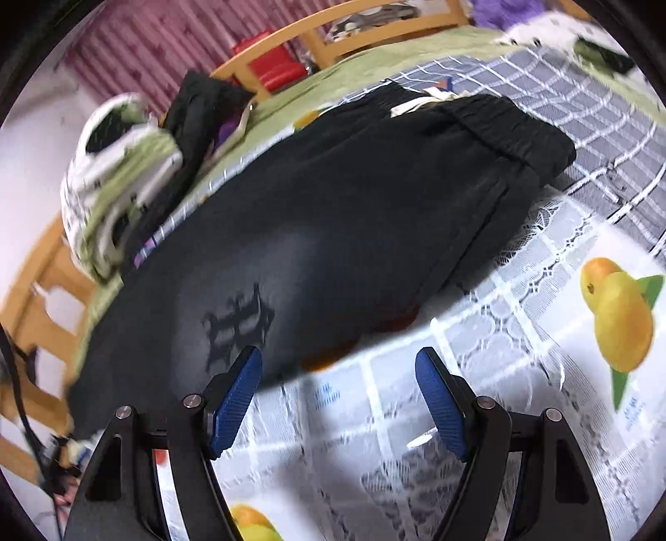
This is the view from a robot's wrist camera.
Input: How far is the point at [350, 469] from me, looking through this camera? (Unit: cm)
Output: 9.9 cm.
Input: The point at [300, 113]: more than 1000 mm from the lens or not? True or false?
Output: False.
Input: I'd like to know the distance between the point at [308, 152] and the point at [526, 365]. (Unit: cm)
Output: 26.8 cm.
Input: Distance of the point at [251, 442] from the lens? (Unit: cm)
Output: 13.0 cm.
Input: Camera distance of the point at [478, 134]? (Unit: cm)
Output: 13.3 cm.
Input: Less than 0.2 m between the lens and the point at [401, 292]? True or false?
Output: True.
